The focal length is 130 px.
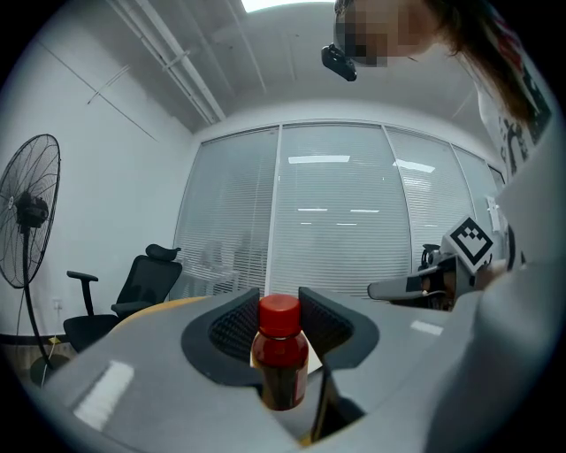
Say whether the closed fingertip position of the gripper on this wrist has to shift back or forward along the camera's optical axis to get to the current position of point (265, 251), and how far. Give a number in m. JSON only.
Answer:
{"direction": "forward", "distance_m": 0.894}

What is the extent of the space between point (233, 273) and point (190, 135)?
1969 mm

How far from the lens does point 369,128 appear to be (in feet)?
3.50

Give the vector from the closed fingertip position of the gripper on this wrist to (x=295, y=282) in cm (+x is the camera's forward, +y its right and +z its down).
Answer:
(80.1, 10.8, 36.9)

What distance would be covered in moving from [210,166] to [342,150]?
4.546 ft

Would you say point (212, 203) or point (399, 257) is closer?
point (399, 257)

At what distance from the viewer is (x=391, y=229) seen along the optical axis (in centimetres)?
84.3

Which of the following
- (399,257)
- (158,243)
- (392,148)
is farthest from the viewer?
(158,243)

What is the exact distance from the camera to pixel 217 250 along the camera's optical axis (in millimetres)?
1090

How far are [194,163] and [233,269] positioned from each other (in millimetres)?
1395

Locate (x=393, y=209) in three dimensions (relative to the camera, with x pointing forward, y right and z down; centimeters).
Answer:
(86.8, 91.4, -12.2)

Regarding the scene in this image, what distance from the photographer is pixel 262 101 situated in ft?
4.77

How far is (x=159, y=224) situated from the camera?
111.0 centimetres

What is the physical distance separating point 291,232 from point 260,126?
1.25m

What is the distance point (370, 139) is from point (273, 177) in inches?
41.78

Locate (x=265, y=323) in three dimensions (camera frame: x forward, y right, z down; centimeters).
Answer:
(8.8, -1.1, 7.6)

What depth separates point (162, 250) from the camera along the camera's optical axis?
0.93 m

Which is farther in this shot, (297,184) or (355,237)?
(297,184)

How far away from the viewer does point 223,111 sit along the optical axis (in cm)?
156.9

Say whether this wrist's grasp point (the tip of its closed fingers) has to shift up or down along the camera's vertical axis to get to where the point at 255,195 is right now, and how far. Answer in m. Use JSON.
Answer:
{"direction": "up", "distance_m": 0.303}

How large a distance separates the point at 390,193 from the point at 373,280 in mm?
709

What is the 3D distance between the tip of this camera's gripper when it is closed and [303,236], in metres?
0.88

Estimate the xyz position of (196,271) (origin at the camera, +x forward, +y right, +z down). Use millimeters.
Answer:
(1089, -777, 439)

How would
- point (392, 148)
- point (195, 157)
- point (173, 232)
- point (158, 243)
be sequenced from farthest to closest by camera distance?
1. point (195, 157)
2. point (173, 232)
3. point (158, 243)
4. point (392, 148)

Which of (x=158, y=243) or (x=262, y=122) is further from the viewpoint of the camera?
(x=262, y=122)

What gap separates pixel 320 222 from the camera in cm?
97.4

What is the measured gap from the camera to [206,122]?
1495 mm
